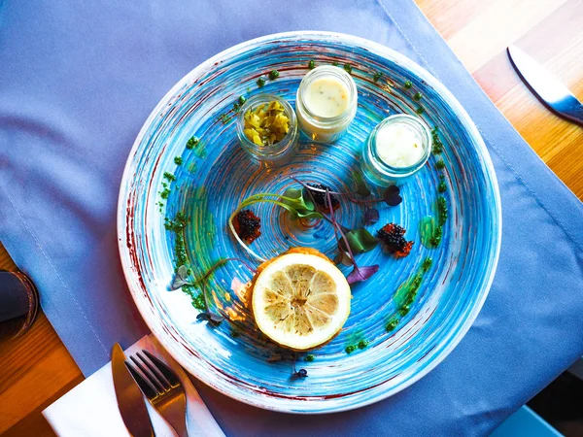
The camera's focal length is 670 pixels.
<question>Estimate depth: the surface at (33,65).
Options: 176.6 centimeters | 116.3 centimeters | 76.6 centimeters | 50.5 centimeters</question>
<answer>50.5 centimeters</answer>
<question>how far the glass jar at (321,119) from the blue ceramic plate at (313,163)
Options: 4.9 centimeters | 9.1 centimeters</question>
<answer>4.9 centimeters</answer>
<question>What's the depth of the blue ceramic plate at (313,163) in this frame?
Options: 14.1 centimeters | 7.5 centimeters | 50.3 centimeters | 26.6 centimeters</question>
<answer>50.3 centimeters</answer>
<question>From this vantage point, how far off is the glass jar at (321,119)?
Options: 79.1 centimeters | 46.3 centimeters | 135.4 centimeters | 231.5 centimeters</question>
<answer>46.3 centimeters</answer>
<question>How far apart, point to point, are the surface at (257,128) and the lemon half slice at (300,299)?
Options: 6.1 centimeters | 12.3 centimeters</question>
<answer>12.3 centimeters</answer>
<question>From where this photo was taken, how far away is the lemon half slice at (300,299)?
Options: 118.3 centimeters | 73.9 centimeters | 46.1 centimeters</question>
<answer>46.1 centimeters</answer>
